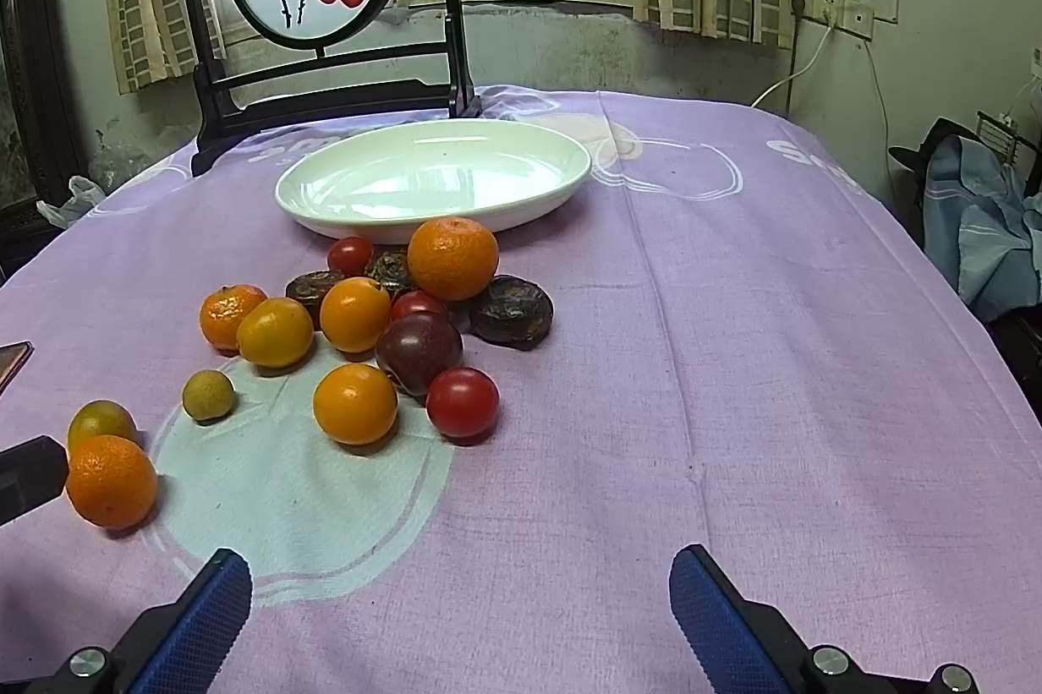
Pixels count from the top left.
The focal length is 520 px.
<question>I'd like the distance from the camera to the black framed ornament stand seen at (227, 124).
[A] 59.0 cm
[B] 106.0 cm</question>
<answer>A</answer>
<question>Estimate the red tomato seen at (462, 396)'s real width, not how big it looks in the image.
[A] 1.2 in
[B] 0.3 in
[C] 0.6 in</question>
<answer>A</answer>
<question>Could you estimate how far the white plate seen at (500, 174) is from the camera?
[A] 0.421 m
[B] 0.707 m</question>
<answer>A</answer>
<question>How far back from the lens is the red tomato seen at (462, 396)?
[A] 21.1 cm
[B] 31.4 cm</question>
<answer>A</answer>
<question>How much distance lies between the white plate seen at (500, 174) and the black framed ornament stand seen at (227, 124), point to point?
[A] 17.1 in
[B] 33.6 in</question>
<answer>A</answer>
